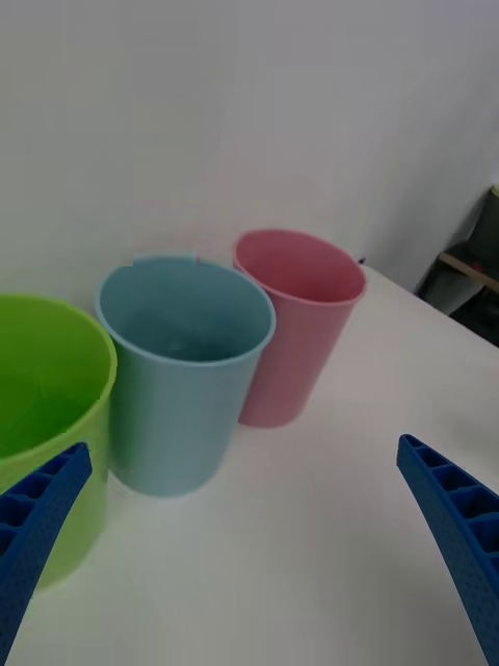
How far away does the point at (363, 462) sit from the point where this was shot? 54.7cm.
What depth does the camera see the point at (314, 226) at? 78.6cm.
The point at (344, 258) is how far from the camera? 53.0cm.
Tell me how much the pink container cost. I can't tell the price of the pink container from a photo.
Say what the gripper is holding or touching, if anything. The gripper doesn't appear to be holding anything; its blue fingers are open and apart.
Say whether the green bin @ (87, 514) sits closer to the lens than the point at (187, 28) does. Yes.
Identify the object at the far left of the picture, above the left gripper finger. It is a green, open-topped container that looks like a cup or small bin.
